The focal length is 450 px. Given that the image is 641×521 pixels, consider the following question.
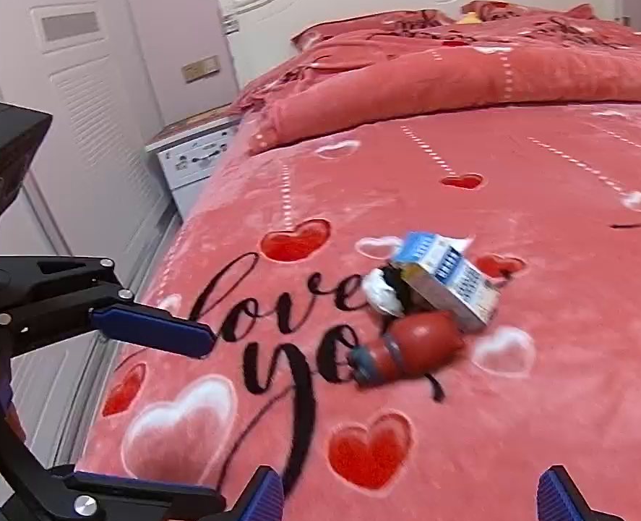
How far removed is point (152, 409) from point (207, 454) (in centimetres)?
7.9

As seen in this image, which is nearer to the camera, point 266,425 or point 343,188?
point 266,425

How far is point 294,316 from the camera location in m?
0.39

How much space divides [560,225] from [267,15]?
5.822 feet

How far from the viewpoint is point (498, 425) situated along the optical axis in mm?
244

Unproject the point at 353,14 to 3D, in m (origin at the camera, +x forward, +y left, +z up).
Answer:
(1.772, -0.091, 1.105)

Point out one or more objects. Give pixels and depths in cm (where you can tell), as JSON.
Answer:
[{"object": "red bottle", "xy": [418, 344], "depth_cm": 29.8}, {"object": "blue-and-white carton", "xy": [446, 278], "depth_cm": 31.1}, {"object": "nightstand", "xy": [188, 158], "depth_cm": 173.9}, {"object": "black band", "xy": [395, 286]}]

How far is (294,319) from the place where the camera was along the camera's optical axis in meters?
0.39

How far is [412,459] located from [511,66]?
859 millimetres

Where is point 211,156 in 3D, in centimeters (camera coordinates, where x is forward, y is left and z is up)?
(173.2, 44.2, 42.5)

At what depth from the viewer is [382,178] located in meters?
0.62

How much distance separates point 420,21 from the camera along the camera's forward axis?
66.59 inches

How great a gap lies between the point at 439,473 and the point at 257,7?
199.4cm

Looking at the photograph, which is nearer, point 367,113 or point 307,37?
point 367,113

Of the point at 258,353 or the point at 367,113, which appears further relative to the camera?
the point at 367,113

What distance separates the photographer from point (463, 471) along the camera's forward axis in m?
0.22

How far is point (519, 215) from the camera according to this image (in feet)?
1.51

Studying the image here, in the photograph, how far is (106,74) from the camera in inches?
58.22
